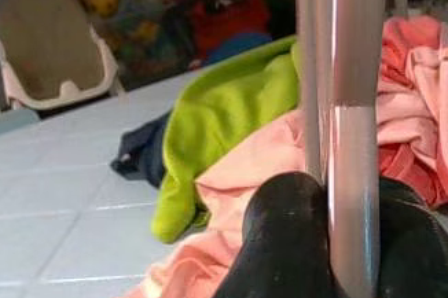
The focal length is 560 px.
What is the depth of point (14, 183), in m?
0.58
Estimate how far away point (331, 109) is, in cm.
7.4
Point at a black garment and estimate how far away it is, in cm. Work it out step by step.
Pixel: (139, 154)
Edge pixels: (134, 179), (151, 121)
Size in pixels = sqrt((151 - 134)^2 + (179 - 121)^2) = 60 px
True size ≈ 5.9 cm
Depth = focal length * true size / size in pixels = 560 * 5.9 / 60 = 55.1 cm
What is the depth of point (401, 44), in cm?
44.4
